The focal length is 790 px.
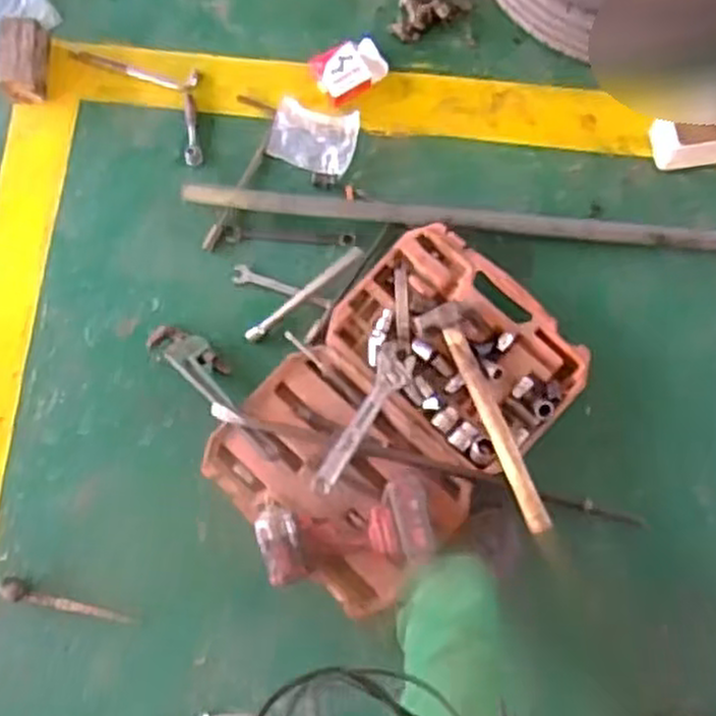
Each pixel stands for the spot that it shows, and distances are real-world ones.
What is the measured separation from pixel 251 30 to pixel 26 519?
3.120ft

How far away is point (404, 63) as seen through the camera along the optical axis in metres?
1.453

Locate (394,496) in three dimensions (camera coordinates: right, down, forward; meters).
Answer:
(0.055, 0.213, 1.210)

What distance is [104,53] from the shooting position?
57.72 inches

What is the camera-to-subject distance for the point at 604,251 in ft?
4.633

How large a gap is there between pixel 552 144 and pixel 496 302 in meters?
0.332

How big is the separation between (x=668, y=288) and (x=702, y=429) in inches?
10.13

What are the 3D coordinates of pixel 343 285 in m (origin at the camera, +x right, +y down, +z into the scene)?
(-0.025, -0.124, 1.352)

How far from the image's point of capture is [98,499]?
1.302 m

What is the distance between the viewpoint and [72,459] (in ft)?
4.327

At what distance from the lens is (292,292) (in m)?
1.361

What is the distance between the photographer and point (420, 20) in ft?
4.749

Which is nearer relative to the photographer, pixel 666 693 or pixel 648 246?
pixel 666 693

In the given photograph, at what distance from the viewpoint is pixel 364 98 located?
1.432m

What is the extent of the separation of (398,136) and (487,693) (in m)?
0.969

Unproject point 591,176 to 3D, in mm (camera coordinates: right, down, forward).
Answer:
(425, -331, 1446)

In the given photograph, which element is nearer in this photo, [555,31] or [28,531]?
[28,531]

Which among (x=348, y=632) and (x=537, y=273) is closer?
(x=348, y=632)

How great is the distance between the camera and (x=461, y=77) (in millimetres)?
1453

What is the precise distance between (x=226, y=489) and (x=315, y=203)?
1.694 ft

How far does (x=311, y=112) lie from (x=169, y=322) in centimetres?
44.4
